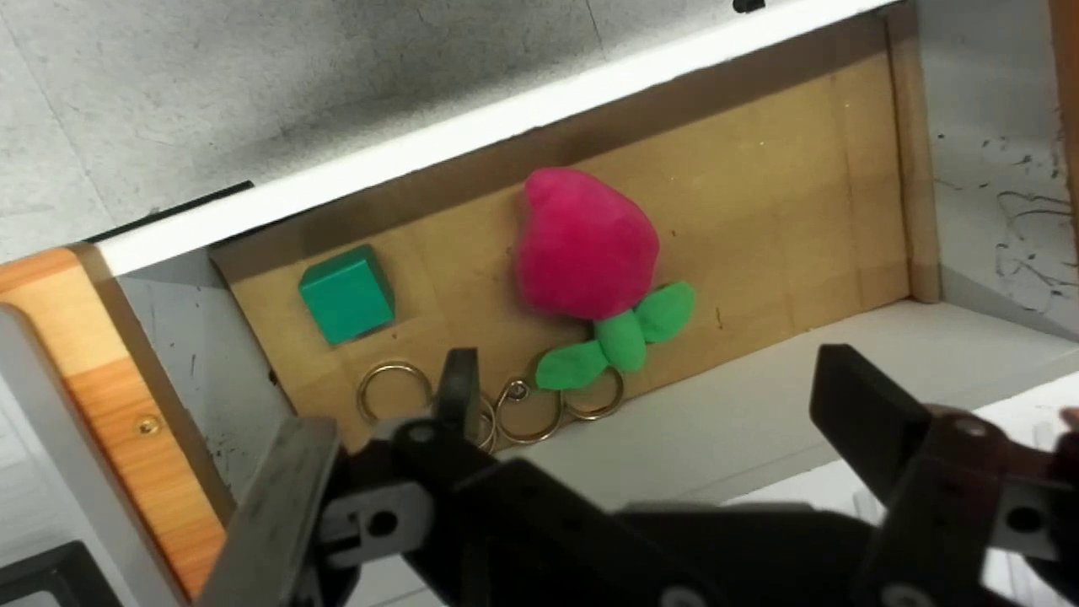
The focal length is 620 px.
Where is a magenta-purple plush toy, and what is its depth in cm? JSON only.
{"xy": [590, 241], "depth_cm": 27.1}
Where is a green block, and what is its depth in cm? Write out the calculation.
Pixel: (346, 292)
Endpoints: (310, 312), (386, 279)
Span in the image = √((386 - 310)² + (312 - 279)²) = 83 px
Actual span ≈ 3.5 cm
Distance = focal length × actual span / span in the image = 620 × 3.5 / 83 = 26.1 cm
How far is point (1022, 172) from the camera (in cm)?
24.6
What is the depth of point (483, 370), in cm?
31.0
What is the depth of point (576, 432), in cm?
30.8
